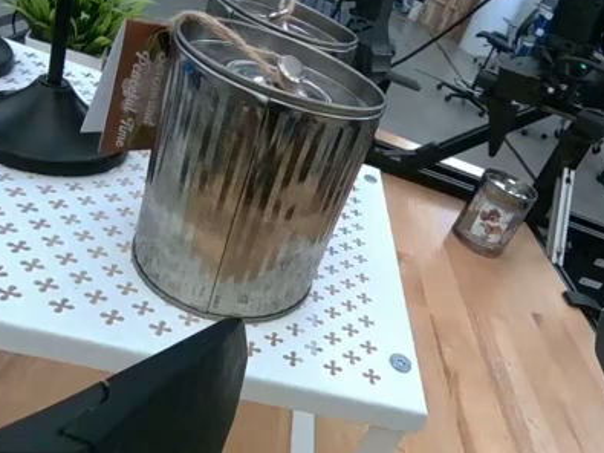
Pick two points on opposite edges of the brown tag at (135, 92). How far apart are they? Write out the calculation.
Real size ≈ 4.7 cm
Endpoints: (129, 148), (143, 20)
Size in pixels = √((143 - 129)² + (148 - 20)²) = 129 px
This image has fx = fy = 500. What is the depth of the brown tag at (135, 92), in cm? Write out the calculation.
Depth = focal length · real size / size in pixels = 500 · 4.7 / 129 = 18.2 cm
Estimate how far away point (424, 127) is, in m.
3.175
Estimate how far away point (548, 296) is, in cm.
62.4
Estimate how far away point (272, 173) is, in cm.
15.6
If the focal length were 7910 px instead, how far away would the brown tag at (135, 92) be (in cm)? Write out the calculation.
Depth = focal length · real size / size in pixels = 7910 · 4.7 / 129 = 288.2 cm
